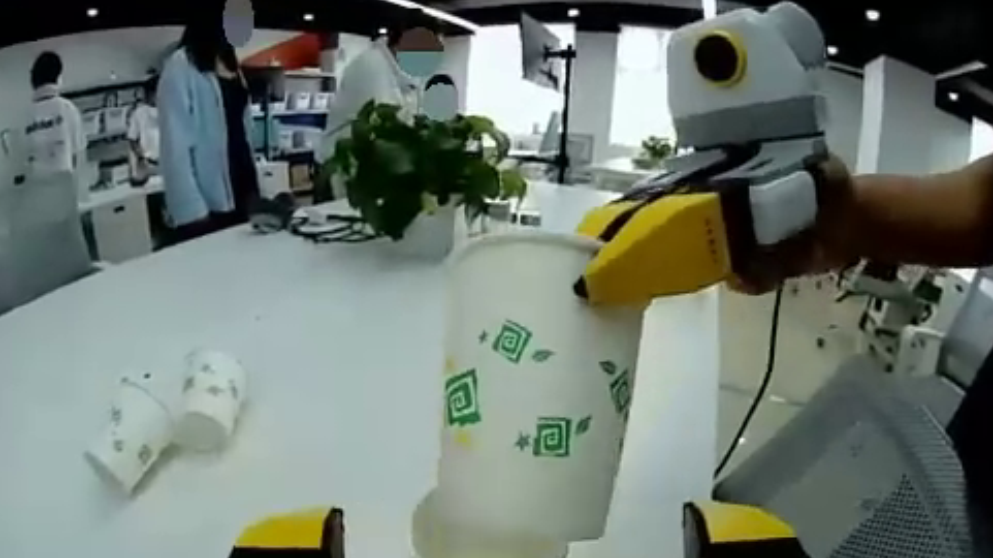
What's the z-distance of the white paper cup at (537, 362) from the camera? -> 11.8 cm.
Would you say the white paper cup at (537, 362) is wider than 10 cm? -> No.
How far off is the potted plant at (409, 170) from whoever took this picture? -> 69.5 cm.
